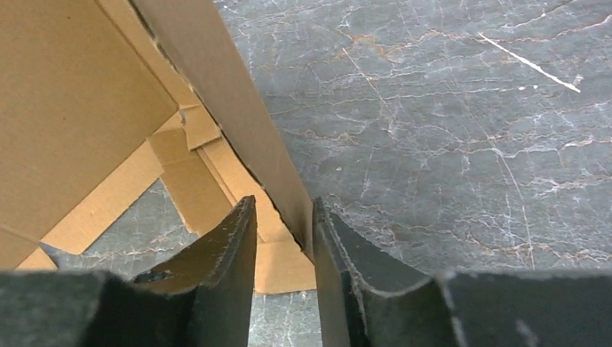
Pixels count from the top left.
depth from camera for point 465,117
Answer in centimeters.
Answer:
About 22.5 centimeters.
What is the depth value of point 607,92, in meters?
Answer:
Looks like 0.211 meters.
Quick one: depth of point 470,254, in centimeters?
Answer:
Maybe 19.0 centimeters.
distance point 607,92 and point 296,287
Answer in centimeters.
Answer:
My estimate is 19.6 centimeters.
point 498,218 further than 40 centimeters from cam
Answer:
no
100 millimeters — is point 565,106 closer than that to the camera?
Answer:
no
